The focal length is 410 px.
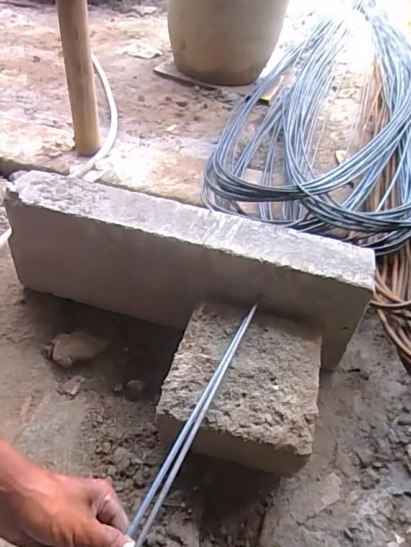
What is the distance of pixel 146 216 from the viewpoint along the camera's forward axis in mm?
647

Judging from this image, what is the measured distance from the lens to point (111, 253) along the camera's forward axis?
2.215 feet

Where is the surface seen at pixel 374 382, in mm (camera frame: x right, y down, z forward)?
(289, 187, 701)

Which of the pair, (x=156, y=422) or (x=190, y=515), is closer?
(x=190, y=515)

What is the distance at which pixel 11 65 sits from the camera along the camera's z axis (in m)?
1.626

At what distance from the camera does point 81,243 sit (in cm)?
67.7

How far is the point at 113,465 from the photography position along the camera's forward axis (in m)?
0.573

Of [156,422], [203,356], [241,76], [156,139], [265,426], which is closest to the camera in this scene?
[265,426]

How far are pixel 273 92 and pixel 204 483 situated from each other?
5.020ft

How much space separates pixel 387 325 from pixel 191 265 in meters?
0.327

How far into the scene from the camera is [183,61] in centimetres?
174.1

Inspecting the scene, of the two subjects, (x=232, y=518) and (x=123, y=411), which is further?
(x=123, y=411)

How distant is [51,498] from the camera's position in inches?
14.57

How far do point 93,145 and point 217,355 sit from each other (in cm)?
75.5

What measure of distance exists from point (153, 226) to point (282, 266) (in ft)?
0.673

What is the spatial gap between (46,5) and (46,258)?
89.08 inches

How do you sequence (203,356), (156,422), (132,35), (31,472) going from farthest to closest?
(132,35) > (156,422) > (203,356) > (31,472)

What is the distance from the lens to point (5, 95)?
144.8cm

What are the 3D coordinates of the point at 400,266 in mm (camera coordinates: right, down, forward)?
(373, -14, 785)

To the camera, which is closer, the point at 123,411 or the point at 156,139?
the point at 123,411

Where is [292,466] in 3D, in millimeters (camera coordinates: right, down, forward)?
(113, 250, 533)

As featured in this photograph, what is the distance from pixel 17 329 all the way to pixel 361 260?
576 mm

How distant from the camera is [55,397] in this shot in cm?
62.0
